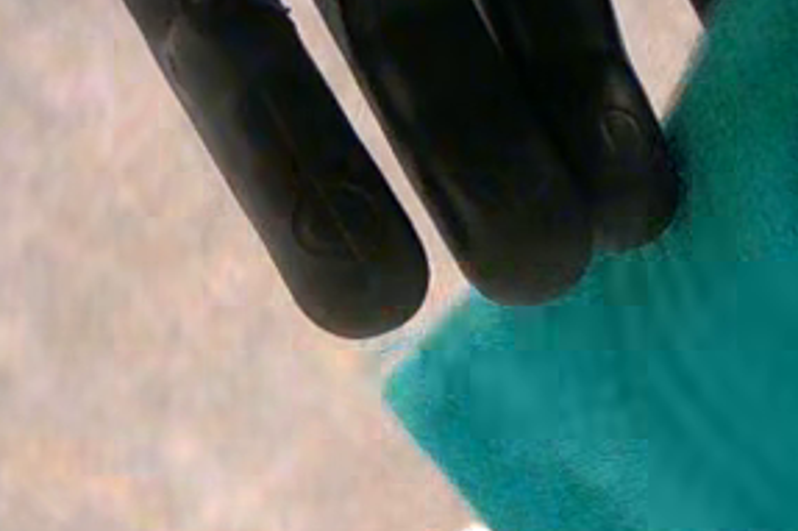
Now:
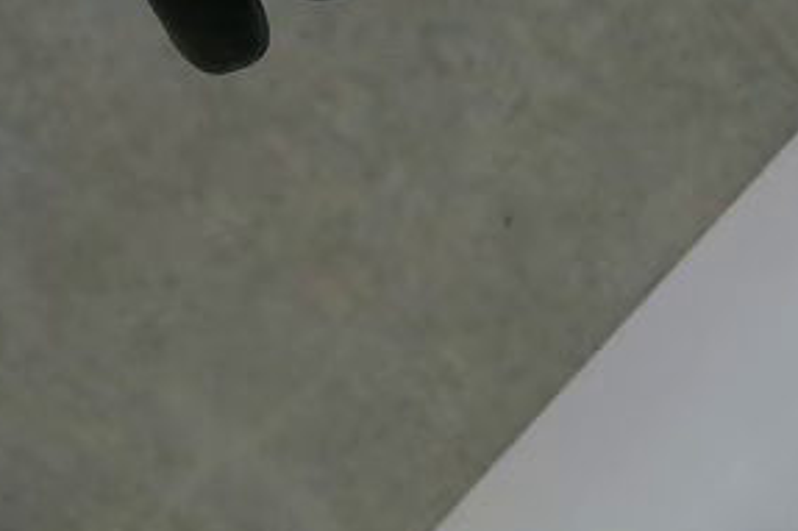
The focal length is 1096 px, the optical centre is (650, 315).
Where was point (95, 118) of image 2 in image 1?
[107, 179]
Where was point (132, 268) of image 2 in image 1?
[139, 324]
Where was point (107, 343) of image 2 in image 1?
[112, 397]
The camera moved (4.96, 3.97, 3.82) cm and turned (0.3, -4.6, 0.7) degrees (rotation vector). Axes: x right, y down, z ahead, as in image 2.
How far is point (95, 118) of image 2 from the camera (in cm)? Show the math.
Match in image 1: (107, 179)
Lens distortion: small
With the camera's turn undone = (107, 179) rotated by (-0.3, 4.6, -0.7) degrees = (211, 195)
Parallax in x = 211 - 95 = 116 px
Pixels from centre = 211 - 650 = -439 px
Depth = (focal length · move right - pixels from centre · move ahead) / parallax = (1096 · 4.96 - (-439) · 3.82) / 116 = (5436.16 - (-1676.98)) / 116 = 7113.14 / 116 = 61.3 cm
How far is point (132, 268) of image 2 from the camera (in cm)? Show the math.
Match in image 1: (139, 324)
Lens distortion: small
With the camera's turn undone = (139, 324) rotated by (-0.3, 4.6, -0.7) degrees = (243, 335)
Parallax in x = 243 - 132 = 111 px
Pixels from centre = 243 - 650 = -407 px
Depth = (focal length · move right - pixels from centre · move ahead) / parallax = (1096 · 4.96 - (-407) · 3.82) / 111 = (5436.16 - (-1554.74)) / 111 = 6990.9 / 111 = 63.0 cm
